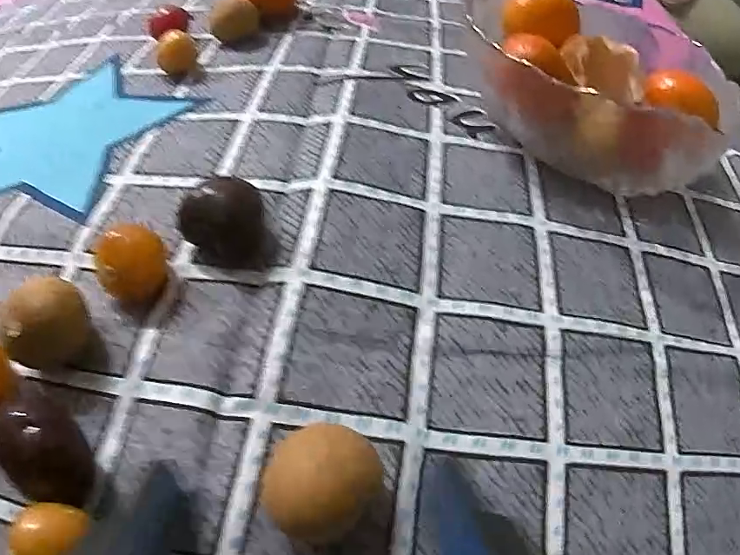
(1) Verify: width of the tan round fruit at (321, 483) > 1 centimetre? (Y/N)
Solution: Y
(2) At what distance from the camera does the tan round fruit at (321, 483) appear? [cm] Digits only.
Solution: 10.4
